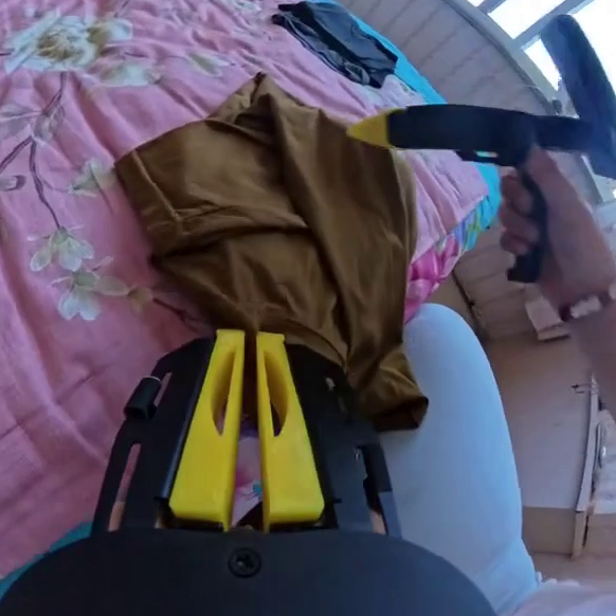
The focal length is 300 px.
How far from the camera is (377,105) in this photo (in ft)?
1.516

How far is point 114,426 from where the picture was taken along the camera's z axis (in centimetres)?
13.8

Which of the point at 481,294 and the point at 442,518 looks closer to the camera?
the point at 442,518

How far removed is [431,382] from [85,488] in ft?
1.012

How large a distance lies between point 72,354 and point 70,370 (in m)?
0.010

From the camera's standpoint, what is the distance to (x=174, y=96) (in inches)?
8.85

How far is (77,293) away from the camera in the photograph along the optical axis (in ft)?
0.469

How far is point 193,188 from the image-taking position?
190 millimetres

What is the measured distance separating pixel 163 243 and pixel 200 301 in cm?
4.6

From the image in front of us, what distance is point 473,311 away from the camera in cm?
167.9

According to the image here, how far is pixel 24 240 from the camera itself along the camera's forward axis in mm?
130

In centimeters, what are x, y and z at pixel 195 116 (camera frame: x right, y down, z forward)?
(-9.5, -17.8, 22.9)

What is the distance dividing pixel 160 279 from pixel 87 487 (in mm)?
139

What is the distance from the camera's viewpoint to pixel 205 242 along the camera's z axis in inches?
7.35

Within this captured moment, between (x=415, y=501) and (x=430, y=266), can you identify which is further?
(x=430, y=266)

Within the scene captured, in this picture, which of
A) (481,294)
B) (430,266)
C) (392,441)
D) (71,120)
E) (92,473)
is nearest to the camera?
(92,473)

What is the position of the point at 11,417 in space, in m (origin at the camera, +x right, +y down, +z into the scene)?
(-0.161, 0.059, 0.102)

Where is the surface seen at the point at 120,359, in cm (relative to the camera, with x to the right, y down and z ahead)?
(-10.8, 2.9, 14.8)

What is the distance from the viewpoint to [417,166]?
0.448 meters

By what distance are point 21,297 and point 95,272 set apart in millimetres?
50

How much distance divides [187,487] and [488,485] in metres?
0.305

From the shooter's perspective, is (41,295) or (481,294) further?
(481,294)

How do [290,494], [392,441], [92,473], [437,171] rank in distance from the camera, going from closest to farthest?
[290,494] < [92,473] < [392,441] < [437,171]
